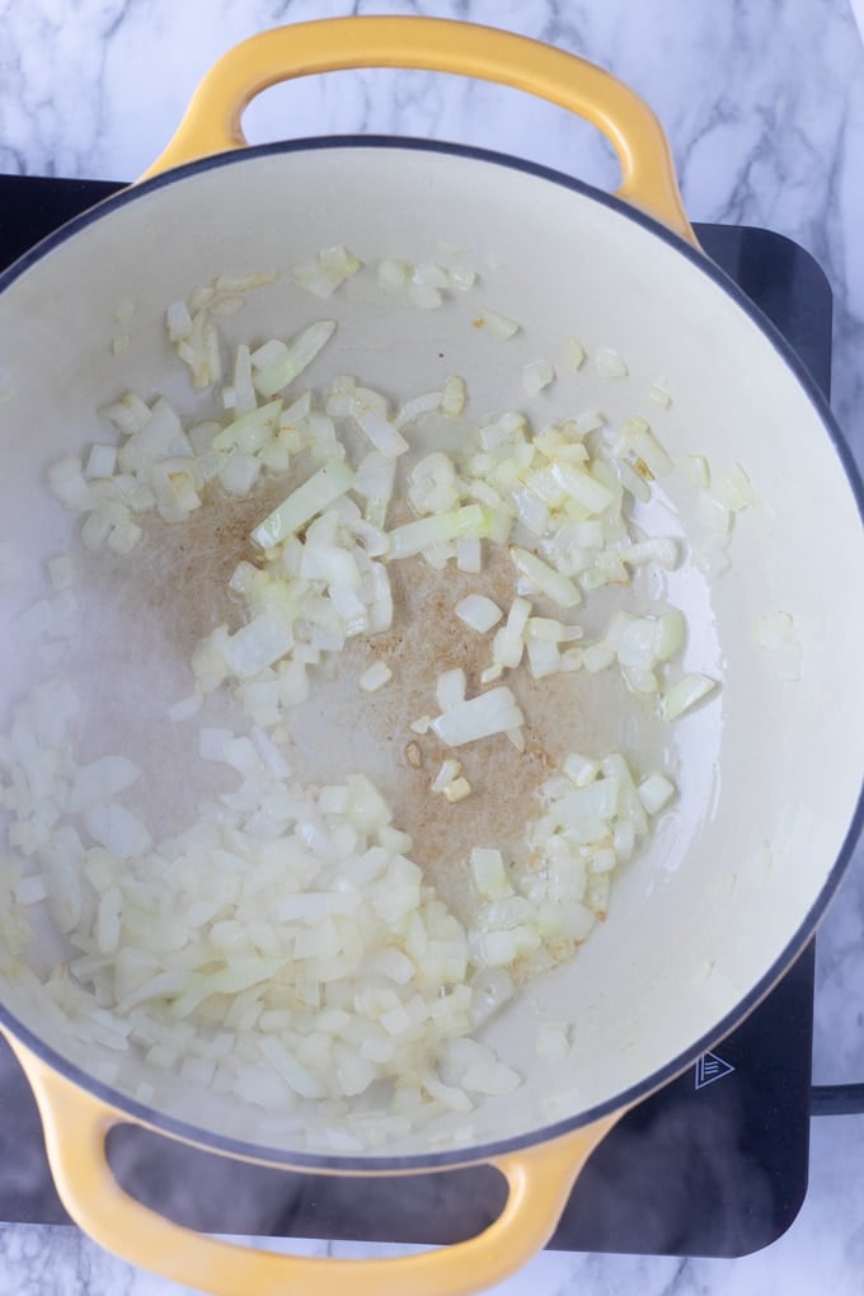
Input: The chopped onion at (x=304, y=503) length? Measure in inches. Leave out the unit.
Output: 1.4
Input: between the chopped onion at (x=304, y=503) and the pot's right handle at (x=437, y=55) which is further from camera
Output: chopped onion
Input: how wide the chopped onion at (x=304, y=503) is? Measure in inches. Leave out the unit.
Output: 0.4
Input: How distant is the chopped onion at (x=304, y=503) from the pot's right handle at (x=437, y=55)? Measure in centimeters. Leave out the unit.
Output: 13.9
